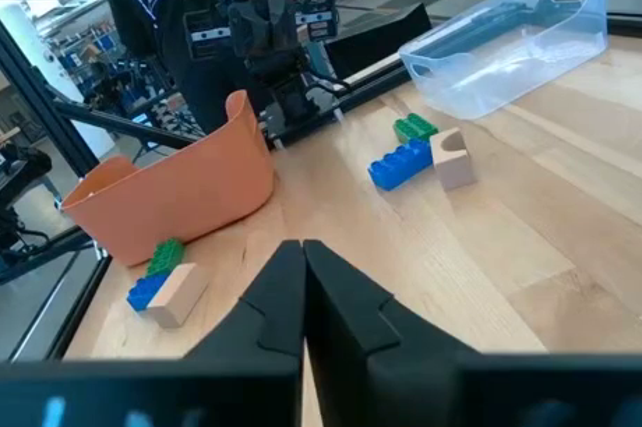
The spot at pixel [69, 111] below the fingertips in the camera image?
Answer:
No.
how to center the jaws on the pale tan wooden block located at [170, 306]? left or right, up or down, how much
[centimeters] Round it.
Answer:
10 centimetres to the left; 21 centimetres down.
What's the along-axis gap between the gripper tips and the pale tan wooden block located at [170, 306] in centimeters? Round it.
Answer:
~27 centimetres.
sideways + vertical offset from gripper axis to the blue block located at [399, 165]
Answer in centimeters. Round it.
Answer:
13 centimetres to the right; 9 centimetres down.
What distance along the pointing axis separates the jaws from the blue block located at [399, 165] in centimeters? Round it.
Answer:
~33 centimetres.
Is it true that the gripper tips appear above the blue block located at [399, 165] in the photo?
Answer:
No.
